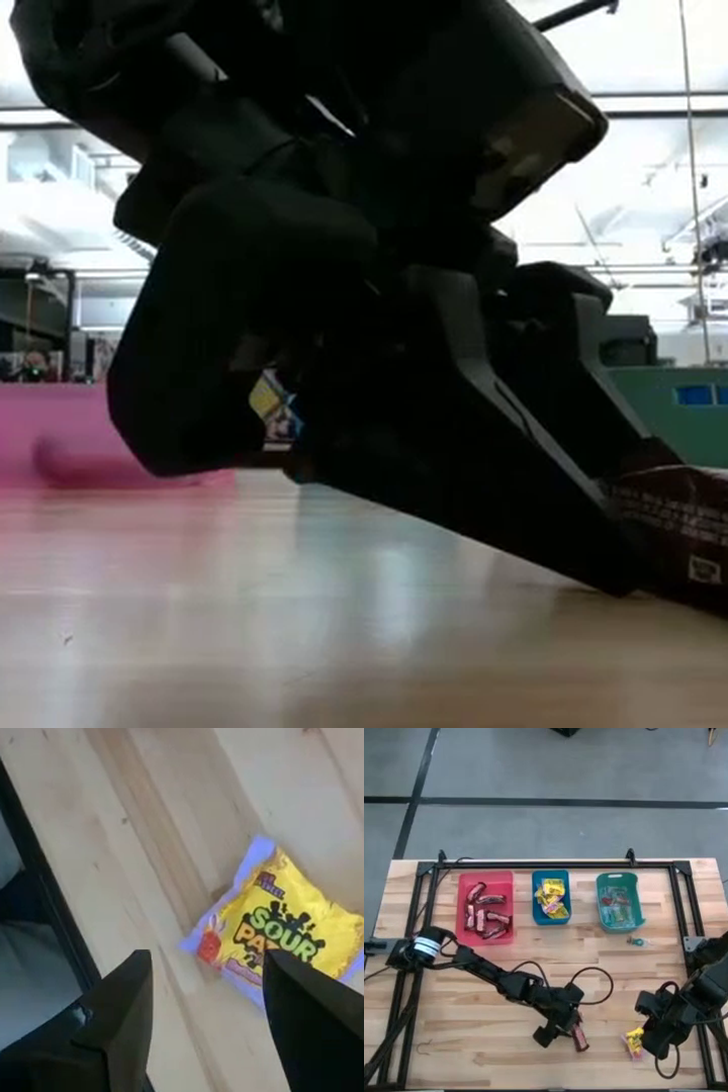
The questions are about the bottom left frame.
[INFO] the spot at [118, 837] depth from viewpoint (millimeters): 248
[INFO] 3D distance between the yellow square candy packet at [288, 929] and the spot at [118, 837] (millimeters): 118
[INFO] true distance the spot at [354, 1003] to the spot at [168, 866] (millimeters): 171
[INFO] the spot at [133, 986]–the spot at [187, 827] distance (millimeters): 160
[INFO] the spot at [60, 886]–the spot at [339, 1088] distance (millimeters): 235
